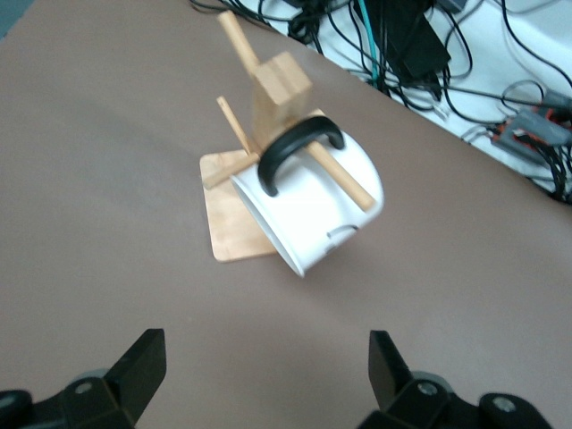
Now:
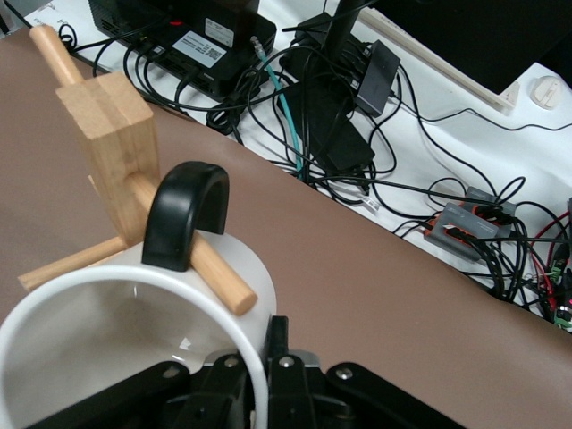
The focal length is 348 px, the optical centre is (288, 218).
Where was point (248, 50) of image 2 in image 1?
out of view
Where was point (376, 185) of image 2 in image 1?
[449, 91]
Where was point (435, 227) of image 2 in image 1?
[504, 132]
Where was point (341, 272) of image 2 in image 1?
[410, 174]
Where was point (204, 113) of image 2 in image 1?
[285, 24]
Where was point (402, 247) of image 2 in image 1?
[469, 151]
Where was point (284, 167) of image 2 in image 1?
[360, 75]
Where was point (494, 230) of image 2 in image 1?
[566, 135]
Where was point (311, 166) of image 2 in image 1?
[386, 74]
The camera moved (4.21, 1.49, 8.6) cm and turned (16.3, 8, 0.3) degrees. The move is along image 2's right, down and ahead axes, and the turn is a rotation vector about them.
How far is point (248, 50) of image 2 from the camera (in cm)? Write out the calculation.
In image 1: out of view, so can't triangulate
Depth by eye ≈ 58.2 cm
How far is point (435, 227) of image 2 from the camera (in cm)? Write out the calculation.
In image 1: (504, 132)
Lens distortion: small
With the camera's turn undone = (504, 132) rotated by (-16.3, -8, -0.3) degrees = (437, 234)
Parallax in y = 234 - 227 = 7 px, too small to triangulate
Depth by eye ≈ 54.9 cm
